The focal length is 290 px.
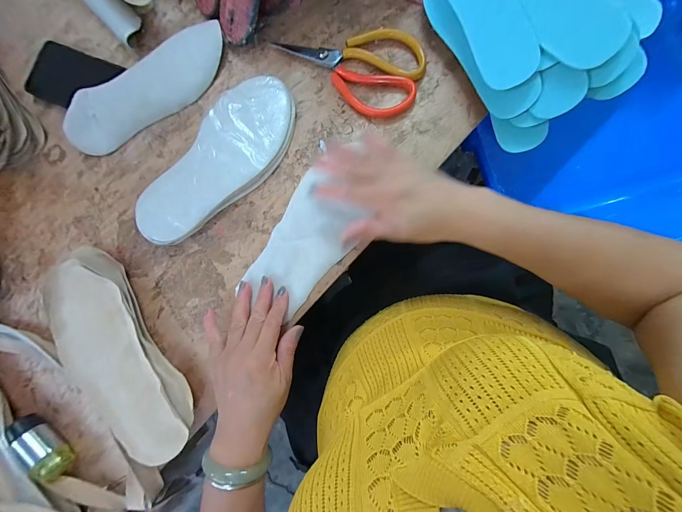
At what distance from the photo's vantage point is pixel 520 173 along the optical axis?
1.894 ft

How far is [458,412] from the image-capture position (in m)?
0.182

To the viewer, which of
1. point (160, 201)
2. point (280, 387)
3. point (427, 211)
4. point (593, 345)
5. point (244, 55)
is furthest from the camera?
point (593, 345)

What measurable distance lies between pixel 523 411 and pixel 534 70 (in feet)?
1.022

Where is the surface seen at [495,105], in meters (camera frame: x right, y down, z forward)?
(0.171, -0.165, 0.316)

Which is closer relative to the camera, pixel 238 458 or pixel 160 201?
pixel 238 458

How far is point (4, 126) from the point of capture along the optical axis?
0.361m

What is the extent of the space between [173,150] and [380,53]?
29.2cm

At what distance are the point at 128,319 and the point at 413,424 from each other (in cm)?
32.7

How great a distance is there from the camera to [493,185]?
1.371ft

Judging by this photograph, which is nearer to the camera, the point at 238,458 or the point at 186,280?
the point at 238,458

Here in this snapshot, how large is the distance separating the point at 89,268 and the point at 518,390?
447 millimetres

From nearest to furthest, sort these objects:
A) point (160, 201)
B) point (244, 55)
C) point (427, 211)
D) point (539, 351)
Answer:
point (539, 351), point (427, 211), point (160, 201), point (244, 55)

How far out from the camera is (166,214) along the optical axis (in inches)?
13.49

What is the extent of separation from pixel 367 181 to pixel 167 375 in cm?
30.9

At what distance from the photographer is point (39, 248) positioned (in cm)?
38.1

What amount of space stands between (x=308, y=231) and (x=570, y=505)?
28.9 centimetres

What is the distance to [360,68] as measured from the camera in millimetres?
355

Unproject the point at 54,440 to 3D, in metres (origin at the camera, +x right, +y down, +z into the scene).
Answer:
(-0.344, 0.221, 0.343)

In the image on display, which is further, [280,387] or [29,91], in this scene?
[29,91]

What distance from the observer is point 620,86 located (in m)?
0.282

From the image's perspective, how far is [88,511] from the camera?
0.332 metres

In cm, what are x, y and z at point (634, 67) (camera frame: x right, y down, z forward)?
(28.0, -18.0, 27.4)
